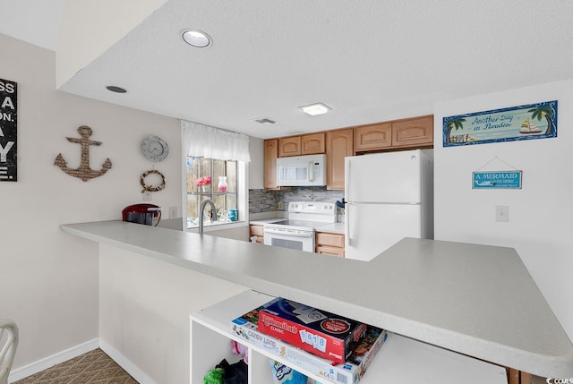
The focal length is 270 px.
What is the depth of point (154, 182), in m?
2.604
